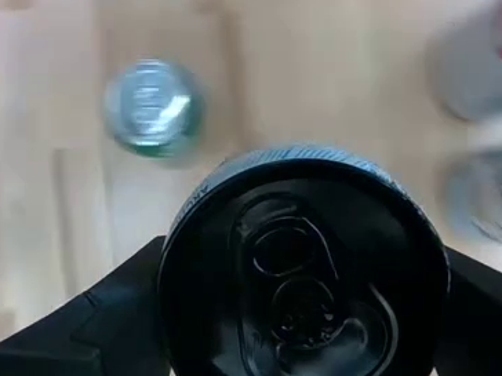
| the green Sprite can at (153, 98) width (real) | 0.061 m. |
| the green Sprite can at (153, 98) vs the black can at (304, 276) nearer | The black can. |
